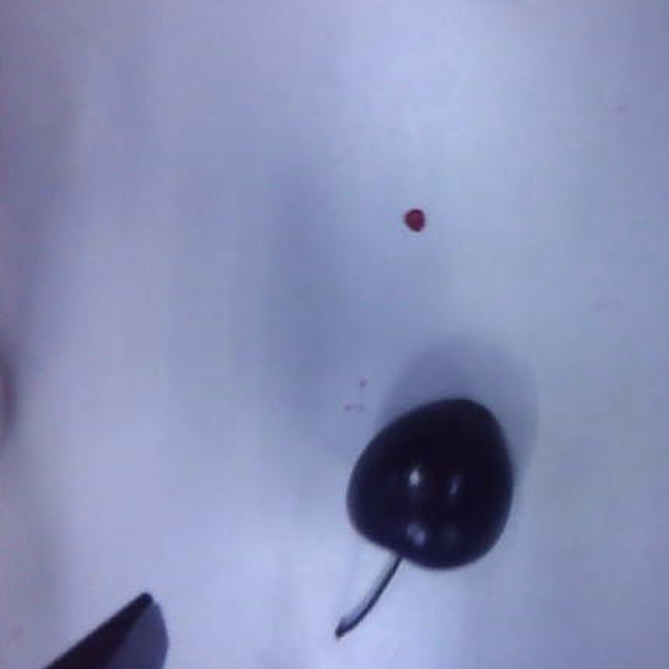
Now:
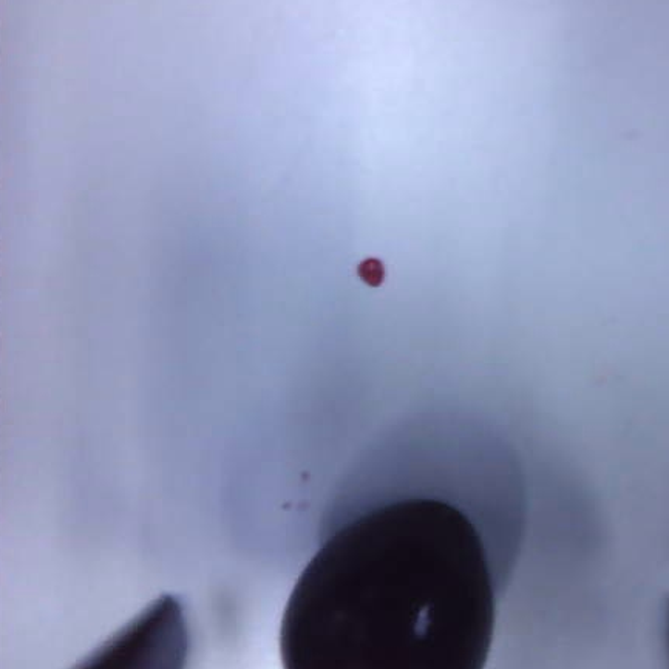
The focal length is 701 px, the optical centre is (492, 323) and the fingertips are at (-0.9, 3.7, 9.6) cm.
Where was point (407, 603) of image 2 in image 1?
[445, 471]
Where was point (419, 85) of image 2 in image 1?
[454, 75]
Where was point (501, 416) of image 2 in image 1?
[516, 350]
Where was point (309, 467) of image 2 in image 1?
[366, 377]
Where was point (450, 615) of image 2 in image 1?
[478, 483]
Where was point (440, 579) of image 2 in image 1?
[470, 455]
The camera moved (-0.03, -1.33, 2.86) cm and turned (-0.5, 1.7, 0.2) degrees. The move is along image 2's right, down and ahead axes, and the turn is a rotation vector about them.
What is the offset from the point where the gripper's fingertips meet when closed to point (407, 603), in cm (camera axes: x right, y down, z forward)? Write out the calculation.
Match in image 1: (445, 471)
Lens distortion: small
Corrected for the turn = (445, 471) rotated by (0.5, -1.7, -0.2) degrees = (425, 465)
Disparity in y = 465 - 603 = -138 px
Pixels from centre = 465 - 323 = 142 px
Depth = (focal length * move down - pixels from centre * move ahead) / disparity = (701 * (-1.33) - 142 * 2.86) / (-138) = (-932.33 - 406.12) / (-138) = -1338.45 / (-138) = 9.7 cm
Right of the camera = (x - centre x) * depth / focal length = (407 - 492) * 9.7 / 701 = -1.2 cm
Down from the camera = (y - centre y) * depth / focal length = (603 - 323) * 9.7 / 701 = 3.9 cm
Offset = (right, down, depth) - fingertips = (-1.2, 3.9, 9.7) - (-0.9, 3.7, 9.6) = (-0.3, 0.2, 0.1) cm
Would closing now pinch that exact spot? yes
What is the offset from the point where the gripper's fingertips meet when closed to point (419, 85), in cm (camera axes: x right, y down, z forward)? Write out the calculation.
Match in image 1: (454, 75)
Lens distortion: small
Corrected for the turn = (454, 75) rotated by (0.5, -1.7, -0.2) degrees = (432, 68)
Disparity in y = 68 - 85 = -17 px
Pixels from centre = 68 - 323 = -255 px
Depth = (focal length * move down - pixels from centre * move ahead) / disparity = (701 * (-1.33) - (-255) * 2.86) / (-17) = (-932.33 - (-729.3)) / (-17) = -203.03 / (-17) = 11.9 cm
Right of the camera = (x - centre x) * depth / focal length = (419 - 492) * 11.9 / 701 = -1.2 cm
Down from the camera = (y - centre y) * depth / focal length = (85 - 323) * 11.9 / 701 = -4.0 cm
Offset = (right, down, depth) - fingertips = (-1.2, -4.0, 11.9) - (-0.9, 3.7, 9.6) = (-0.3, -7.7, 2.3) cm
Would closing now pinch that exact spot? no
